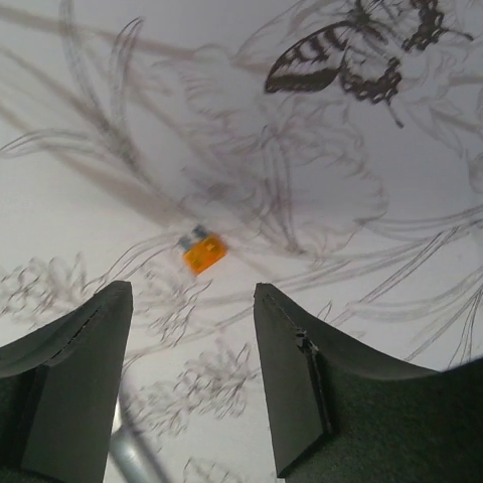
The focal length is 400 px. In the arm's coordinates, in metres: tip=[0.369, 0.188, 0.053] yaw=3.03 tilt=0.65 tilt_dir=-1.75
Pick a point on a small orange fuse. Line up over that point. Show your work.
Small orange fuse: pixel (202, 247)
Where the gripper would land: (182, 260)
Offset right in the image ≈ 0.009 m
Offset up in the image ≈ 0.007 m
Image right, in the arm's axes = (cos(yaw), sin(yaw)) = (cos(3.03), sin(3.03)) = (-0.994, 0.111)
Image up, in the arm's axes = (-sin(yaw), cos(yaw)) = (-0.111, -0.994)
Move = offset right * image right + offset up * image up = 0.009 * (-0.994, 0.111) + 0.007 * (-0.111, -0.994) = (-0.010, -0.006) m
New position = tip + move = (0.369, 0.188) + (-0.010, -0.006) = (0.359, 0.182) m
Distance to move = sqrt((-0.010)^2 + (-0.006)^2) = 0.012 m
Lined up before moving (within 0.02 m)? 0.012 < 0.02, so yes
